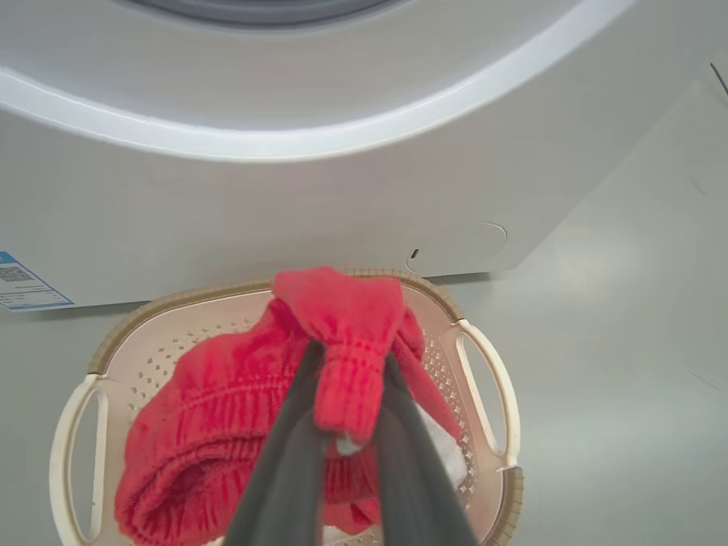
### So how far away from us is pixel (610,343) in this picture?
19.1 in

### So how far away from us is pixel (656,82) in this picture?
10.3 in

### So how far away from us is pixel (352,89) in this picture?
9.4 in

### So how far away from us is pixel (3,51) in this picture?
6.8 in

